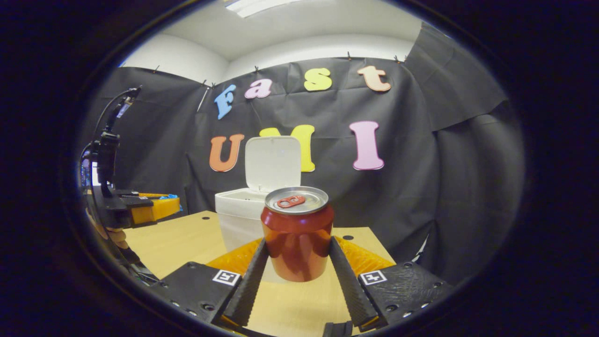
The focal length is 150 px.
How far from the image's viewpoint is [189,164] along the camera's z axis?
3.320 feet

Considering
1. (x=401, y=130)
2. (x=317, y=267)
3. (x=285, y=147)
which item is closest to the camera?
(x=317, y=267)

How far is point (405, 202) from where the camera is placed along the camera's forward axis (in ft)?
2.20

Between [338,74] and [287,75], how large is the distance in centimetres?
37.4

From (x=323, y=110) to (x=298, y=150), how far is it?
0.51 meters

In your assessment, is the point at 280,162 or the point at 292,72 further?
the point at 292,72

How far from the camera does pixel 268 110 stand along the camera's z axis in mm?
912

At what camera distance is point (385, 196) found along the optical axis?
712 mm

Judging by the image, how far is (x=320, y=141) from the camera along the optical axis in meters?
0.81

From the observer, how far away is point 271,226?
104 millimetres

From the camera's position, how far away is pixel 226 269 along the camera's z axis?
7.0 cm

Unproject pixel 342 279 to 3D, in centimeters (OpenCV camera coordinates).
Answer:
(2.9, 8.4, 7.7)

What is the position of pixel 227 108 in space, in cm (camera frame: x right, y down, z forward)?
(-60.3, -59.9, 100.0)

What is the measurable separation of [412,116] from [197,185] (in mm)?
1623

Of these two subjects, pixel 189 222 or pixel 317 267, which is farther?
pixel 189 222

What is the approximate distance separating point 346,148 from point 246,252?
753mm

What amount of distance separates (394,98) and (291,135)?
0.68 meters

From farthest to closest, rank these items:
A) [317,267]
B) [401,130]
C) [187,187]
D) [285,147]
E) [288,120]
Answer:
1. [187,187]
2. [288,120]
3. [401,130]
4. [285,147]
5. [317,267]

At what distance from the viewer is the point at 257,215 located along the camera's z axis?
0.984 ft

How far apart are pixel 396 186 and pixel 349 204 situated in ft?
0.95

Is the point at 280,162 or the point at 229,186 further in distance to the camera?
the point at 229,186

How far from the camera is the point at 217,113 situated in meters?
1.02

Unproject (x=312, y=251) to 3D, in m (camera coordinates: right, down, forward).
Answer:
(0.009, 0.071, 0.105)
